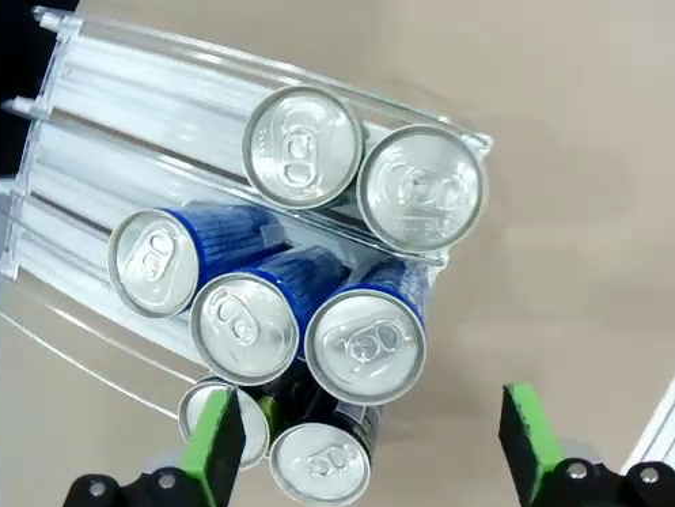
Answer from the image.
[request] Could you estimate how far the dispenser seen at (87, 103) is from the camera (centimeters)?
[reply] 36.4 centimeters
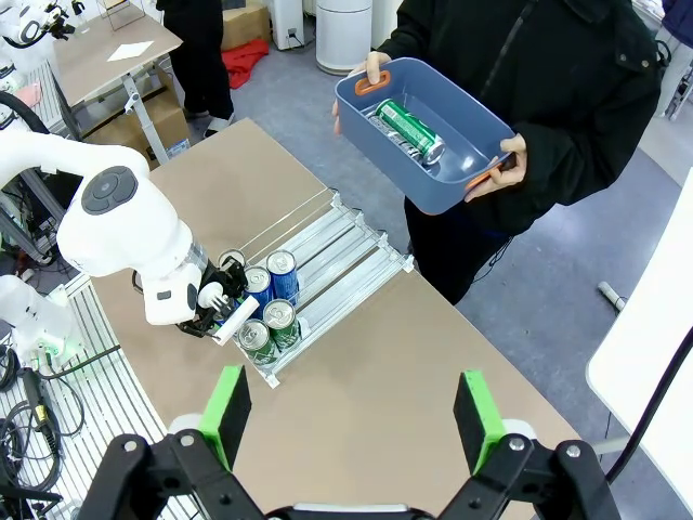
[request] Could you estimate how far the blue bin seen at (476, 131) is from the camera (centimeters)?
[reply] 63.6 centimeters
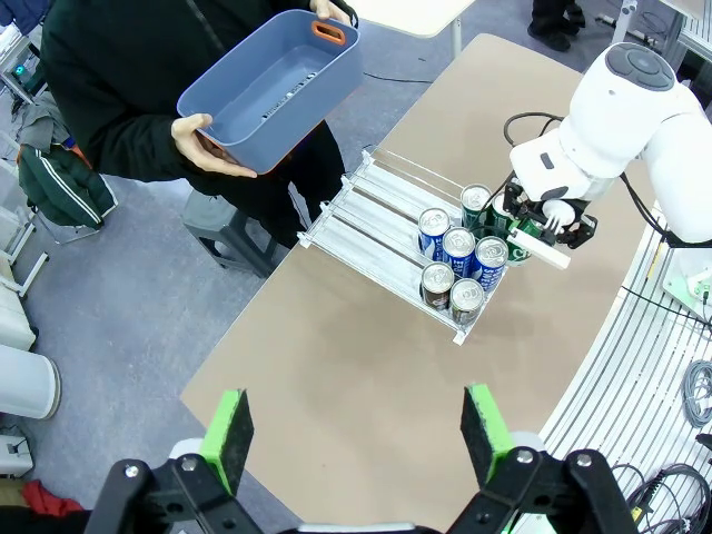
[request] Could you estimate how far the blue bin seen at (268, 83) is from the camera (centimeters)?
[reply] 65.2 centimeters
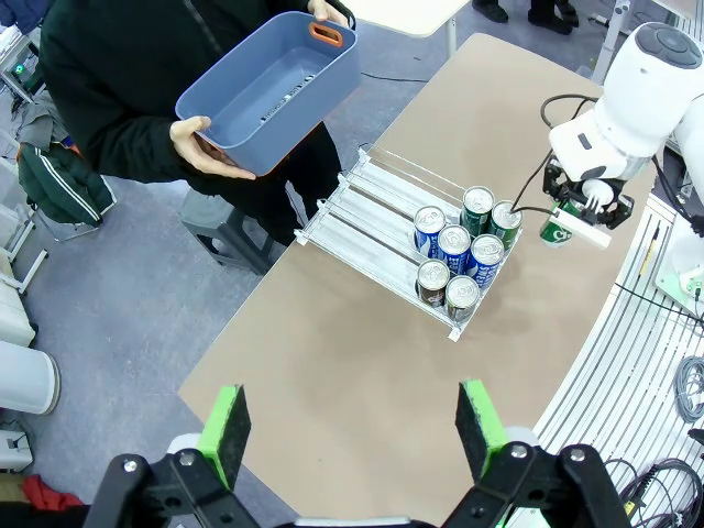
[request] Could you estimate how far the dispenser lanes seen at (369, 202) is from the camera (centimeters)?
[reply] 81.2 centimeters
